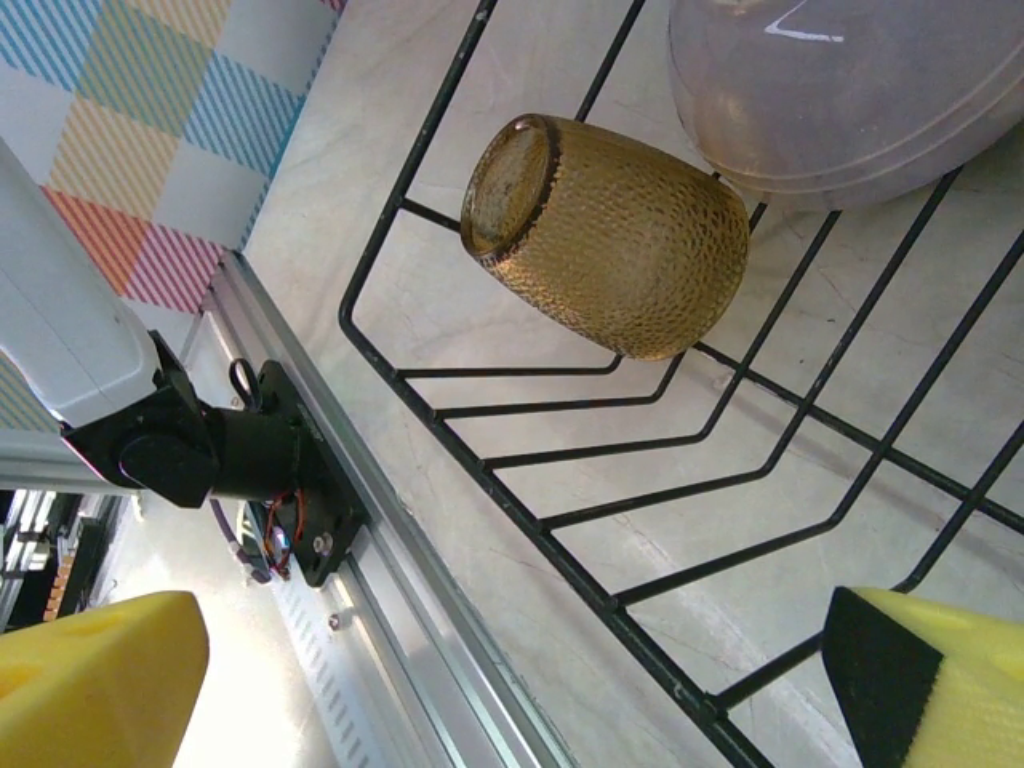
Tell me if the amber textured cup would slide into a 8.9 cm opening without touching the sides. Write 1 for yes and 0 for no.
1
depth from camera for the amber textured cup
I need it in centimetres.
18.7 cm
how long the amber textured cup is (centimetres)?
9.5 cm
